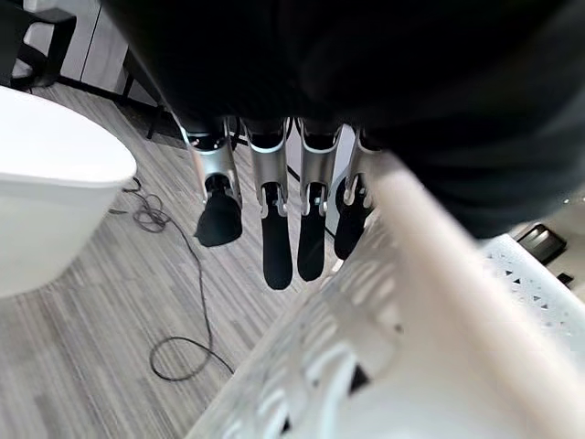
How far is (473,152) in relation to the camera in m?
0.061

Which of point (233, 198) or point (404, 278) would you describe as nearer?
point (404, 278)

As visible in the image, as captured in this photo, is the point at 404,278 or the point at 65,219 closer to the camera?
the point at 404,278

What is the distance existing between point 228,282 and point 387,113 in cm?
108.6

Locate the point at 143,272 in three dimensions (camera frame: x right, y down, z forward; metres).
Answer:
(-0.487, 0.114, 0.901)

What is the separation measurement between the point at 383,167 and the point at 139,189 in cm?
131.4

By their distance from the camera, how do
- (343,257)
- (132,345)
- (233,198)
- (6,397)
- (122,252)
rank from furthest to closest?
(122,252), (132,345), (6,397), (343,257), (233,198)

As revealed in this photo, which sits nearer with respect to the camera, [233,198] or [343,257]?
[233,198]

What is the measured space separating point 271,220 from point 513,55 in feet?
0.309

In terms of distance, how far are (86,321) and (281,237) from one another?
0.793 metres

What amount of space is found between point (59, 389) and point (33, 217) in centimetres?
34.9

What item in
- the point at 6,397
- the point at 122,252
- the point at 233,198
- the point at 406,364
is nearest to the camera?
the point at 406,364

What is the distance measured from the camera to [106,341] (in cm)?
69.3

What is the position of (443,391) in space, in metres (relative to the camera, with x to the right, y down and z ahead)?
(0.031, 0.033, 0.061)

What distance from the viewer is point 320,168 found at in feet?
0.370

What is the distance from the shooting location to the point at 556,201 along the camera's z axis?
68 mm

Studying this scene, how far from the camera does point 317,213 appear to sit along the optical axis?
0.126 metres

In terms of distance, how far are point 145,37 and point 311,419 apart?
0.101 m

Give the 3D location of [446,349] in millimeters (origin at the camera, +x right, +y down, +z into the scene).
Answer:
(32, 25, 62)

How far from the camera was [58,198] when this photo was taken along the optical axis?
22.23 inches

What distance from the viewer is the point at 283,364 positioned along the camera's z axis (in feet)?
0.319

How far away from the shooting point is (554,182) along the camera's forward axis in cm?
6.3

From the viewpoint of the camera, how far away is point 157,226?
1.084 metres
